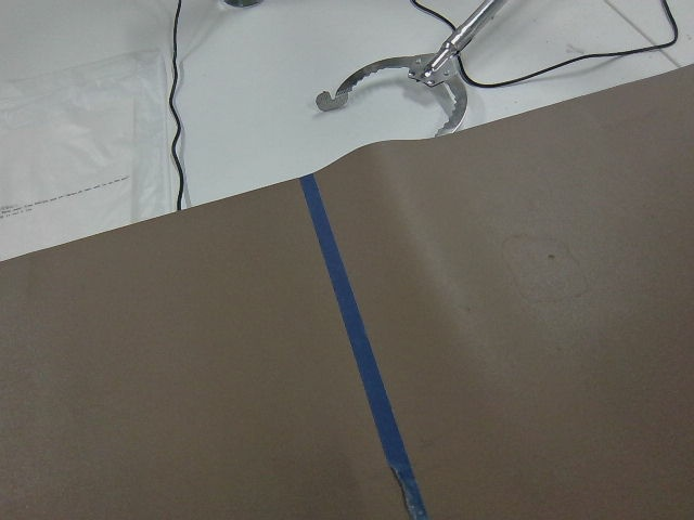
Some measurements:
Query: What's the z-distance of the surface at (310, 502) from the camera (cm)?
Result: Its depth is about 23.5 cm.
Query: Tell me the distance between the surface at (361, 380) and the surface at (246, 113). In cm, please.
Result: approx 38.9 cm
Query: How far is the surface at (293, 452) from where the picture was taken (cm)?
Result: Approximately 24.9 cm.
Query: What is the distance between the camera and the surface at (686, 61) (cm)?
Result: Approximately 53.0 cm.
Query: Could you estimate how far the surface at (630, 499) is from the camera (cm)?
Result: It's 22.1 cm away.
Query: Could you estimate how far the surface at (361, 380) is from the camera (cm)?
Result: 26.5 cm or so.
Query: Would the surface at (246, 113) be more than 75 cm from the camera in this shot?
Result: No.
Query: Camera-to-surface at (81, 193) range (cm)?
Result: 51.6 cm or so.
